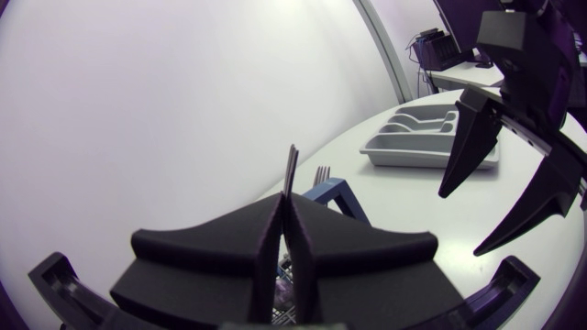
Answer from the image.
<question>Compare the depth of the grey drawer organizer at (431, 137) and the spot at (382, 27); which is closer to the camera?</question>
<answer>grey drawer organizer at (431, 137)</answer>
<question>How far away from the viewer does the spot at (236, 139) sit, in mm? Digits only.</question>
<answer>680</answer>
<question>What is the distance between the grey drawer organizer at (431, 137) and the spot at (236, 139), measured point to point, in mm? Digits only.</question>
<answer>580</answer>
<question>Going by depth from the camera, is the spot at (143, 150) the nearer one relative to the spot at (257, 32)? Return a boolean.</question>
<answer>True</answer>
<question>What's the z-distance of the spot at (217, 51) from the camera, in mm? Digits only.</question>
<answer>640</answer>
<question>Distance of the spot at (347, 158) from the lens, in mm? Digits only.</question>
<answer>645</answer>
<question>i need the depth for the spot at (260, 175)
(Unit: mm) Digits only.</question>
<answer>724</answer>
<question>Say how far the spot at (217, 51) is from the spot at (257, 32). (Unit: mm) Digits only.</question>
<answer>185</answer>
